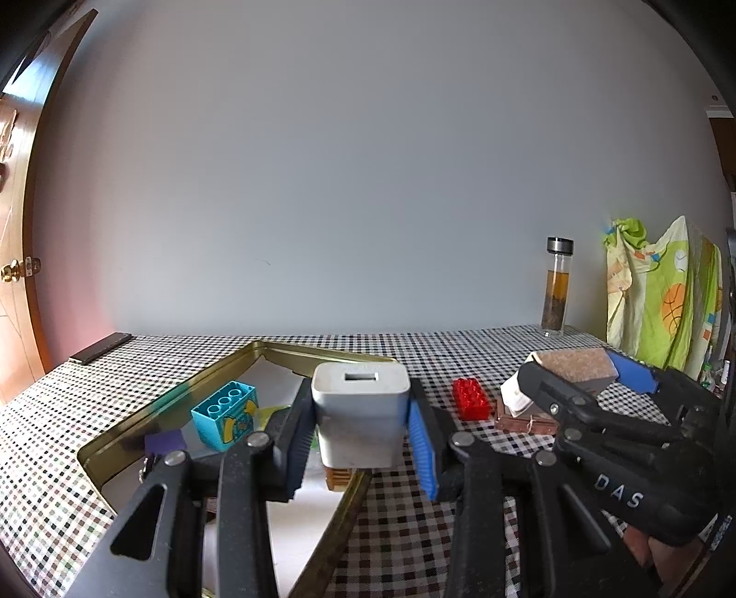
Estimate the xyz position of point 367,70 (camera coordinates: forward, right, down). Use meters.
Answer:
(0.450, 0.003, -0.482)

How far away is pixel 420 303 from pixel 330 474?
423 mm

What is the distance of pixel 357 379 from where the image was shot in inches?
4.28

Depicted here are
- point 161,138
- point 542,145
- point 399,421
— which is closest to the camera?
point 399,421

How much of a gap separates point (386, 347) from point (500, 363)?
19.6 cm

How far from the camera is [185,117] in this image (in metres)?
0.436

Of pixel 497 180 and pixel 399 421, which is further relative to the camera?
pixel 497 180

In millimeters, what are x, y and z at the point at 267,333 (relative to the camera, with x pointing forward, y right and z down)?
(547, -206, 70)

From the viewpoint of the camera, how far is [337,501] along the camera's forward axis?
0.166m

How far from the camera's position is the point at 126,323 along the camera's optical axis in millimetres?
515

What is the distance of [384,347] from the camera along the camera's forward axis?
1.581 ft

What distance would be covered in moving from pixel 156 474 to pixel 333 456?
81 mm

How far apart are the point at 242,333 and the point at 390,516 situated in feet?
1.588

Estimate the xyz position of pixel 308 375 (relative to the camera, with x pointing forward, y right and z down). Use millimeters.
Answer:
(351, -77, 99)

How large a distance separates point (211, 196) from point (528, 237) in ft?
2.241

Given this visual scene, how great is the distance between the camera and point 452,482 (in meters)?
0.061

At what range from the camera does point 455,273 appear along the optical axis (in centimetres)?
55.2

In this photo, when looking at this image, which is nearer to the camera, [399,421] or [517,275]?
[399,421]

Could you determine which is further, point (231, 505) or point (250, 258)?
point (250, 258)

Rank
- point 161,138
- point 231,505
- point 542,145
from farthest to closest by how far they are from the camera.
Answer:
point 542,145 > point 161,138 > point 231,505

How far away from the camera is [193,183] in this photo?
474 millimetres

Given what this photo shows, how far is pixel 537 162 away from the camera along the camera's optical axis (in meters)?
0.515

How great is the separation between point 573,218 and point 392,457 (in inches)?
28.52
